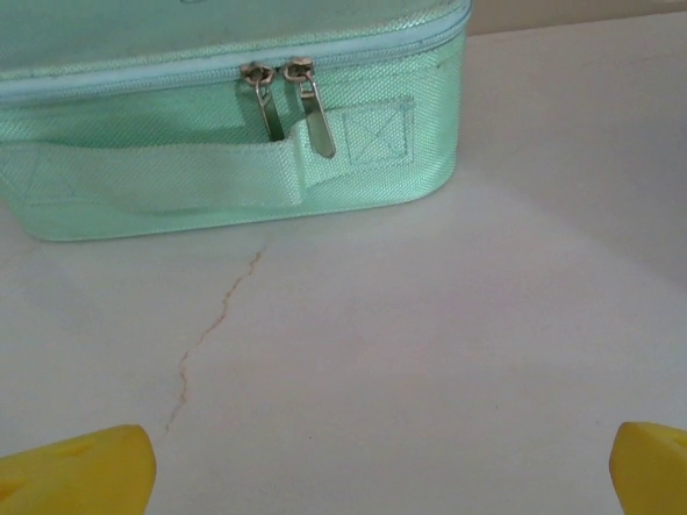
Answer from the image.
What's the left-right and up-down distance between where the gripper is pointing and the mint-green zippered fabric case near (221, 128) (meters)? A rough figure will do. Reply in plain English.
The planar move that aligns the end effector with the mint-green zippered fabric case near (221, 128) is 0.07 metres to the left and 0.05 metres up.
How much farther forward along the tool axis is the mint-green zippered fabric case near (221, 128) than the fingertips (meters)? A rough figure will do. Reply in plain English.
To be level with the mint-green zippered fabric case near (221, 128), the gripper must still advance 0.13 metres.
